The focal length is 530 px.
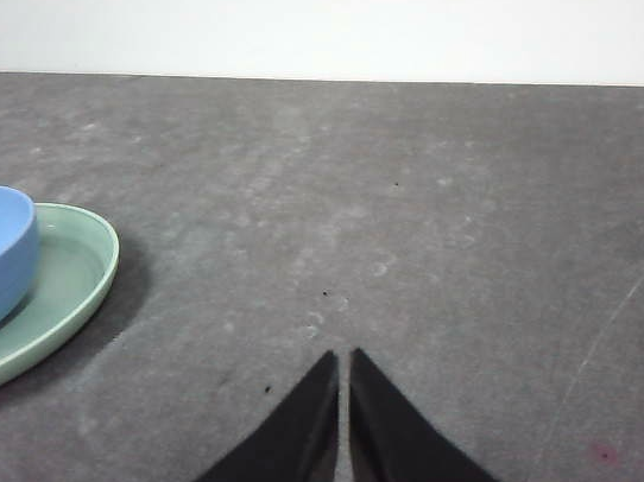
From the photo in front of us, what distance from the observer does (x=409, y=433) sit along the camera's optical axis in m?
0.084

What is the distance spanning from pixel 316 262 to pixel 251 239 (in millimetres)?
61

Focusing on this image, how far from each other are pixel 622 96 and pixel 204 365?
548 mm

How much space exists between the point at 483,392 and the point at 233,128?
420 millimetres

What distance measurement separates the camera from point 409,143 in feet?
1.723

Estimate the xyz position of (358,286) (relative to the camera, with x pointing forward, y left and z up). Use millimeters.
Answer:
(339, -23, -29)

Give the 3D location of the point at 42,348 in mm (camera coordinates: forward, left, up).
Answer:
(281, 143, -55)

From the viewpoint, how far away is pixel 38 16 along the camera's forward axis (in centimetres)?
77.6

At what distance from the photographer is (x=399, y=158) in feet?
1.631

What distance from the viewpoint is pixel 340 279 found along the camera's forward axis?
346 mm

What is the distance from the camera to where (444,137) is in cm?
53.0

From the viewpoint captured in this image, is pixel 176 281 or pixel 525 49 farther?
pixel 525 49

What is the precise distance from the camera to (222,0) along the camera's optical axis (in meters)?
0.692

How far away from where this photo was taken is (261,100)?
0.667 m

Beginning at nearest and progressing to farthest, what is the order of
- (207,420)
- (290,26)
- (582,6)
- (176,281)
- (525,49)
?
1. (207,420)
2. (176,281)
3. (582,6)
4. (525,49)
5. (290,26)

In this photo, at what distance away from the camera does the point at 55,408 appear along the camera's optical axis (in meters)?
0.275

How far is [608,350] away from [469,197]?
177 mm

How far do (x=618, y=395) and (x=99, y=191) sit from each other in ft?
1.394

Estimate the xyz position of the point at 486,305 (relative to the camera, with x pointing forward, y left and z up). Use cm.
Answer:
(31.6, -9.8, -3.9)

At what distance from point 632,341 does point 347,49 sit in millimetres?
517

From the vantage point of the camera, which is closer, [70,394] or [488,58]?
[70,394]

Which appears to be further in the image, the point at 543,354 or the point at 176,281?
the point at 176,281

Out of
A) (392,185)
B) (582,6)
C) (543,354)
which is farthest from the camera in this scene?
(582,6)
